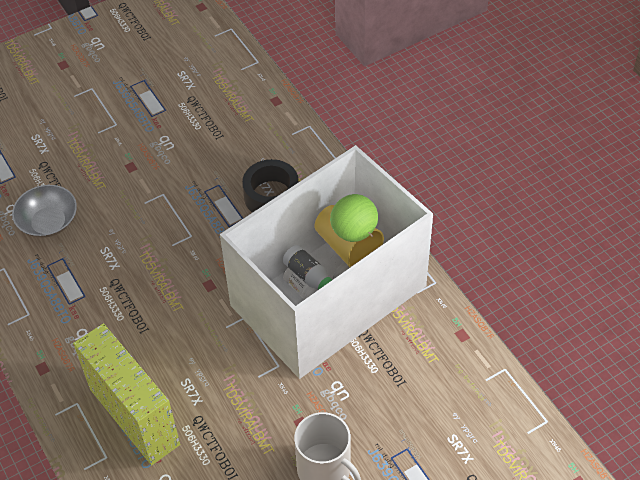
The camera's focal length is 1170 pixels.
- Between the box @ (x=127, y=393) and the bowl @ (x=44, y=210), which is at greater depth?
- The bowl
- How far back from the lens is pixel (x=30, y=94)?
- 246cm
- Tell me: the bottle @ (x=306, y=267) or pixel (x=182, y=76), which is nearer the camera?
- The bottle @ (x=306, y=267)
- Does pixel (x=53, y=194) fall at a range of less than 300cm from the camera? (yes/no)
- Yes
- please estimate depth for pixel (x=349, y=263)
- 206cm
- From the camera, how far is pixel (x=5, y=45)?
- 255cm
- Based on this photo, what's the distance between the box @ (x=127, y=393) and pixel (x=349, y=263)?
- 46cm
